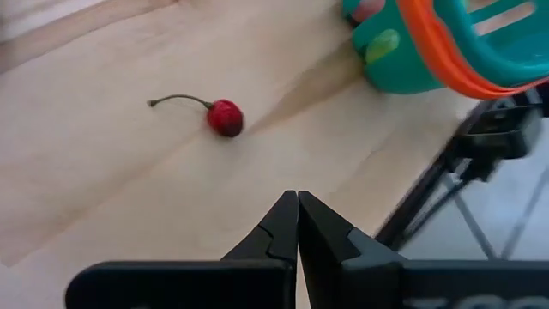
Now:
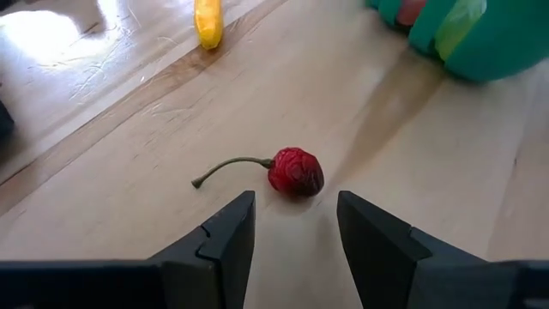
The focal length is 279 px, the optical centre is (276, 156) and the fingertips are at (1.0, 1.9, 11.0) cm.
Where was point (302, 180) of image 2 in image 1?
[227, 126]
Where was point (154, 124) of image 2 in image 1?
[124, 41]
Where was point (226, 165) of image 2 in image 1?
[178, 97]
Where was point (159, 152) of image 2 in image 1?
[125, 67]
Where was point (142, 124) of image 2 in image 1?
[113, 38]
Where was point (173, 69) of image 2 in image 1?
out of view
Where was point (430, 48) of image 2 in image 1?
[362, 49]
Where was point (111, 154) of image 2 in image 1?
[82, 57]
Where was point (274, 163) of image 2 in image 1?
[213, 107]
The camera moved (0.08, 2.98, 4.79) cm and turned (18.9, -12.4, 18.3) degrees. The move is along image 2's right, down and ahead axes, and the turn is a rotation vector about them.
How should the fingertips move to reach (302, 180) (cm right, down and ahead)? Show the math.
In image 1: (227, 126)
Lens distortion: small
Corrected for the turn = (227, 126) rotated by (-18.9, 12.4, -18.3) degrees = (295, 225)
Parallax in y = 225 − 180 = 45 px
Pixels from centre = 225 − 156 = 69 px
Depth = (focal length × move down − pixels from centre × move ahead) / parallax = (279 × 2.98 − 69 × 4.79) / 45 = (831.42 − 330.51) / 45 = 500.91 / 45 = 11.1 cm
Right of the camera = (x − centre x) × depth / focal length = (302 − 276) × 11.1 / 279 = 1.0 cm
Down from the camera = (y − centre y) × depth / focal length = (180 − 156) × 11.1 / 279 = 1.0 cm
From the fingertips = (right, down, depth) − fingertips = (1.0, 1.0, 11.1) − (1.0, 1.9, 11.0) = (0.0, -0.9, 0.1) cm
Between the fingers? yes
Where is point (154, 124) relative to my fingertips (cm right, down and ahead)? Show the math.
In image 1: (124, 41)
Lens distortion: small
Corrected for the turn = (124, 41) rotated by (-18.9, 12.4, -18.3) degrees = (189, 180)
Parallax in y = 180 − 124 = 56 px
Pixels from centre = 180 − 156 = 24 px
Depth = (focal length × move down − pixels from centre × move ahead) / parallax = (279 × 2.98 − 24 × 4.79) / 56 = (831.42 − 114.96) / 56 = 716.46 / 56 = 12.8 cm
Right of the camera = (x − centre x) × depth / focal length = (154 − 276) × 12.8 / 279 = -5.6 cm
Down from the camera = (y − centre y) × depth / focal length = (124 − 156) × 12.8 / 279 = -1.5 cm
From the fingertips = (right, down, depth) − fingertips = (-5.6, -1.5, 12.8) − (1.0, 1.9, 11.0) = (-6.6, -3.4, 1.8) cm
Between the fingers? no
